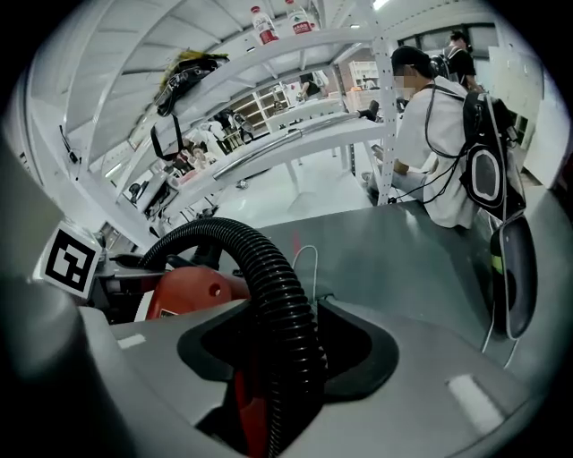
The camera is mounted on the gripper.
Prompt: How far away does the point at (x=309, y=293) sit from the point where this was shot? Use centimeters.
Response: 48.6 cm

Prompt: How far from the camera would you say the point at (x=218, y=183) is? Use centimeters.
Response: 60.2 cm

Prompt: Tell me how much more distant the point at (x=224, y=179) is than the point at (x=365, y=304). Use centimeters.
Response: 19.3 cm

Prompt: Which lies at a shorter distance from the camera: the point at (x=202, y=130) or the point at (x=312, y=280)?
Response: the point at (x=312, y=280)

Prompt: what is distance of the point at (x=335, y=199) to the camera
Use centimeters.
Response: 89.6 cm

